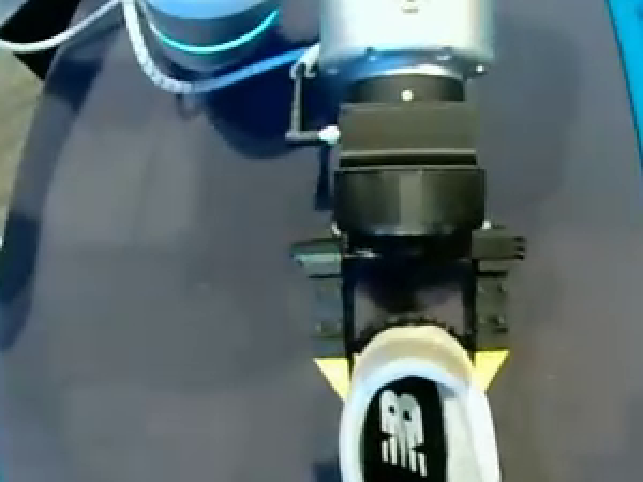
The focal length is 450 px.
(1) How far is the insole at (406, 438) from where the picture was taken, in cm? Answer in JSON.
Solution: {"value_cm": 25.4}
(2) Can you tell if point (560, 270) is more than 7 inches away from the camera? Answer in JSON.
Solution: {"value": true}
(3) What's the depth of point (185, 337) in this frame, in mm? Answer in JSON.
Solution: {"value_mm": 344}
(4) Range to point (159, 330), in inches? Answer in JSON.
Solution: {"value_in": 13.8}
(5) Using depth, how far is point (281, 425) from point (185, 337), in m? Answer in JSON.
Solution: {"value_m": 0.104}
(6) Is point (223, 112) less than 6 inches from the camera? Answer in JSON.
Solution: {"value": false}
